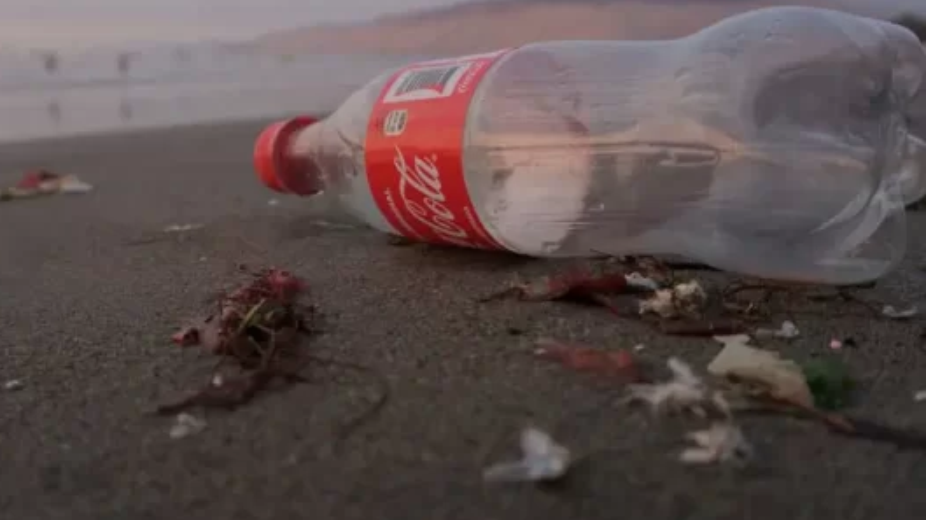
| Distance (the barcode on label at pixel <426, 83>, the red bottle cap at pixel <277, 153>) | 10 cm |
| the red bottle cap at pixel <277, 153> actual length | 3 cm |
| the beach debris at pixel <249, 342> width estimate | 3 cm |
| the barcode on label at pixel <426, 83> length | 3 cm |
| closer to camera (the beach debris at pixel <249, 342> vs the coca-cola logo at pixel <427, 196>) | the beach debris |
